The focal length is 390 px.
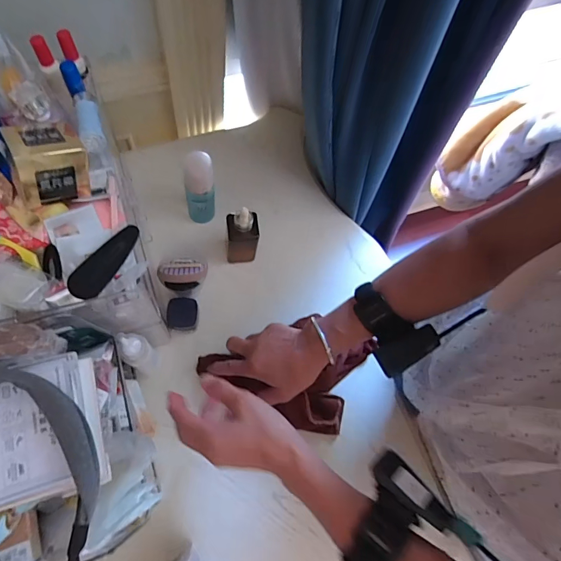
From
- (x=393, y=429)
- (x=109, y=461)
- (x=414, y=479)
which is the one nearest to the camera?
(x=109, y=461)

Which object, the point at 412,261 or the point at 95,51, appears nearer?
the point at 412,261

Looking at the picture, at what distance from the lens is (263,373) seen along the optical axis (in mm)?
499

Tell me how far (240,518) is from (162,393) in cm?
18.4

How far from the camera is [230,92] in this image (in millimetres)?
797

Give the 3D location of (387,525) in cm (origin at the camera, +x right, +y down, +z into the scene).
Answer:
(8.5, 20.4, 35.4)

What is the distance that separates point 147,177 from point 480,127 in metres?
0.677

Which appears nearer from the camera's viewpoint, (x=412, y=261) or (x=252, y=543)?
(x=412, y=261)

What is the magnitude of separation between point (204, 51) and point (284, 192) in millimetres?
265

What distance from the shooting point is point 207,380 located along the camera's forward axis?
0.434 meters

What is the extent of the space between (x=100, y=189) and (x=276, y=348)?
0.282m

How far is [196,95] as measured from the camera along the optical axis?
0.659 meters

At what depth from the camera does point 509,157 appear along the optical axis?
782 millimetres

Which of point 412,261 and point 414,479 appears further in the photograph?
point 412,261

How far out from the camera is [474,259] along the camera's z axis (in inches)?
16.18

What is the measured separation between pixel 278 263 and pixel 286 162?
0.666 ft

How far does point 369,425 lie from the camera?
56.5 cm

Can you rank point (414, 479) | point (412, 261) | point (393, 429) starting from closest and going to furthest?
point (414, 479)
point (412, 261)
point (393, 429)

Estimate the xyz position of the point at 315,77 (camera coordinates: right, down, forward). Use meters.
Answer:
(0.049, -0.319, 0.604)

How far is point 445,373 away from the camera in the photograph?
18.87 inches

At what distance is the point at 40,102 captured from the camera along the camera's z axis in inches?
13.79

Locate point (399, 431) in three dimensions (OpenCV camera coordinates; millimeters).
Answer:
(153, 201, 565)

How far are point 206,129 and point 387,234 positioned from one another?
47.6 centimetres
